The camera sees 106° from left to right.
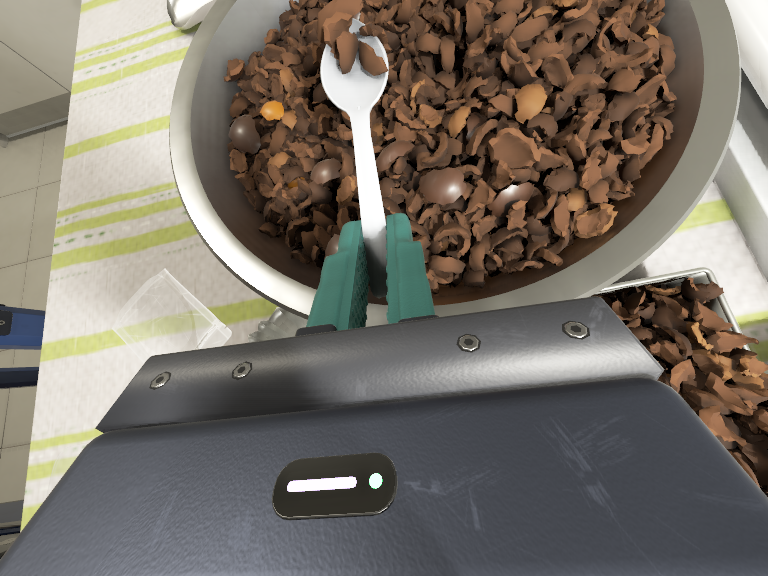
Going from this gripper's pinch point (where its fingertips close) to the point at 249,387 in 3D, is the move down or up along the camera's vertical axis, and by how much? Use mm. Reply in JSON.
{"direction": "down", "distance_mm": 49}

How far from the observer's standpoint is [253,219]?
0.243m

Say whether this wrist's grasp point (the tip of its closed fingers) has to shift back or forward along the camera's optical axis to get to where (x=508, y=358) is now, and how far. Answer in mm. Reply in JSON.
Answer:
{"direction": "back", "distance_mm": 95}

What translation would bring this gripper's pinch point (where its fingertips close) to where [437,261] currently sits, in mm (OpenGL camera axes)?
(40, -9, -52)

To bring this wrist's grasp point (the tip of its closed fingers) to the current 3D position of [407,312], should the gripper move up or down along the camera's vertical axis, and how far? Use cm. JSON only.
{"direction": "down", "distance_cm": 3.5}

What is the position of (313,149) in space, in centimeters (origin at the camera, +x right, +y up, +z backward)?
(-5.7, 11.3, -23.6)

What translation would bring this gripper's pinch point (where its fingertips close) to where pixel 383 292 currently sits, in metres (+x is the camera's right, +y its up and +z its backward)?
(0.003, -0.030, 0.015)

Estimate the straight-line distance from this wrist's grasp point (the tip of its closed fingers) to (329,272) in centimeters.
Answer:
4.7

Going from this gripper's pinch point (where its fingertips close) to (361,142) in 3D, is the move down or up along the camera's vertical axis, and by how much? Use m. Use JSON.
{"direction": "up", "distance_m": 0.044}

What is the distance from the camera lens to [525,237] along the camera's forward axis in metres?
0.192

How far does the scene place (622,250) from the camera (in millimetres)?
166

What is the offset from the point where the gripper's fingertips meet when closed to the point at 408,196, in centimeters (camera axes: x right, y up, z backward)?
(2.1, 4.0, -6.4)

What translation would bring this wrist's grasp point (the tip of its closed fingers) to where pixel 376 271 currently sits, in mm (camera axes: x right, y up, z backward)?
(0, -20, 14)

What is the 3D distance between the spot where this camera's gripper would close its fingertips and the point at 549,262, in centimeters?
11.2

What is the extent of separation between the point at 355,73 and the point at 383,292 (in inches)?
4.86

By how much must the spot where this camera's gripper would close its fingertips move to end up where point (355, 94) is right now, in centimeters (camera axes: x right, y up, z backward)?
(-1.2, 7.6, -0.6)

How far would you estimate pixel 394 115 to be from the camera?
8.97 inches

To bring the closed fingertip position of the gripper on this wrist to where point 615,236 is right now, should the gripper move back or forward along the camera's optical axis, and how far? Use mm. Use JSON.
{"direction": "forward", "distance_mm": 19}
